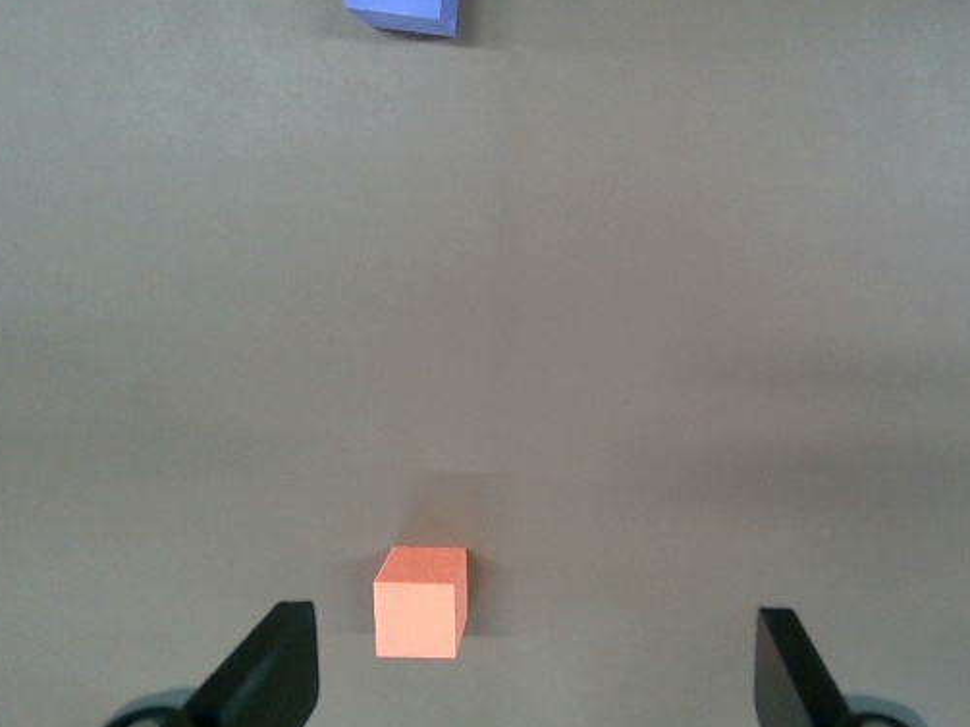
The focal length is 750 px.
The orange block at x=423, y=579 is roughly 6.7 centimeters across.
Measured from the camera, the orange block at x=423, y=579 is 56.0 centimeters away.
